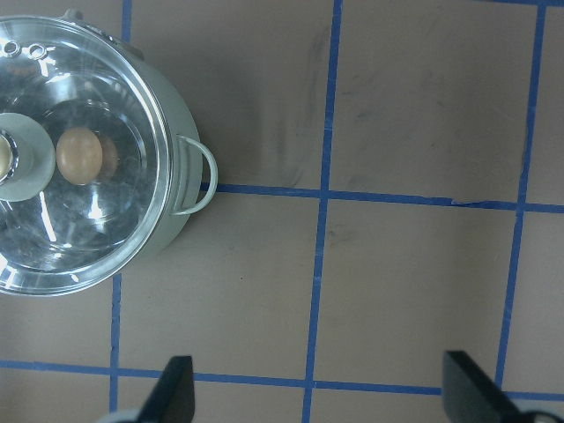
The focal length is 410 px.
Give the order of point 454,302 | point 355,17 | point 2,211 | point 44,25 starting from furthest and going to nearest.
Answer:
point 454,302, point 355,17, point 2,211, point 44,25

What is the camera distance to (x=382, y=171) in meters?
0.481

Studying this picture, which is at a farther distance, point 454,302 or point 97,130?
point 454,302

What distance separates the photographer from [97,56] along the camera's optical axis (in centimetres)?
35.3

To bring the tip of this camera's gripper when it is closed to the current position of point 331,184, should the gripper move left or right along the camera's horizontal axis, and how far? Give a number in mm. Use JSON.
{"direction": "right", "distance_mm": 42}

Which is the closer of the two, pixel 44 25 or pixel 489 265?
pixel 44 25

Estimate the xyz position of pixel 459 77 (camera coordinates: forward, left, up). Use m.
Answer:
(0.470, -0.199, 0.153)

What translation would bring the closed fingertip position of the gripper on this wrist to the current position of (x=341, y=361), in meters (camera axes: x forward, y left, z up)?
(0.345, -0.056, -0.129)

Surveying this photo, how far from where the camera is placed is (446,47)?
18.39 inches

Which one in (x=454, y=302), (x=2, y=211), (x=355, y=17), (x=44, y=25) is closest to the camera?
(x=44, y=25)

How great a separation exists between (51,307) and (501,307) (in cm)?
55.2

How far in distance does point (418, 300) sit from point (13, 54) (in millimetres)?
495

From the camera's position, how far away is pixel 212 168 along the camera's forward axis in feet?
1.187

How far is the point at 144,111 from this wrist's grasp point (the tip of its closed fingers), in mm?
277

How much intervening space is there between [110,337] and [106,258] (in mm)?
183

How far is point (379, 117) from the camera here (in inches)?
18.71

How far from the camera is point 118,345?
503mm

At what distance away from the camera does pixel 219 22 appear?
46.5 cm

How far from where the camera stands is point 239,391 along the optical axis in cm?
50.9

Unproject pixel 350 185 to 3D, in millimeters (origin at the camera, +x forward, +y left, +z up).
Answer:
(483, -75, 28)

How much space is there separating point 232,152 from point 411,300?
282mm

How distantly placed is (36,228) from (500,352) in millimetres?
546

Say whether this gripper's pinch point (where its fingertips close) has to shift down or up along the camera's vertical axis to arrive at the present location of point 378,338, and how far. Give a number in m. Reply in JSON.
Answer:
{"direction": "down", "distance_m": 0.100}

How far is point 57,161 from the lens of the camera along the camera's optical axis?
16.22 inches

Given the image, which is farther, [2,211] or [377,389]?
[377,389]

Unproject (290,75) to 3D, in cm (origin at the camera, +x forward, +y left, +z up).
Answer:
(47.1, -0.3, 15.4)

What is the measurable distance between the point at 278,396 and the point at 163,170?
0.324m
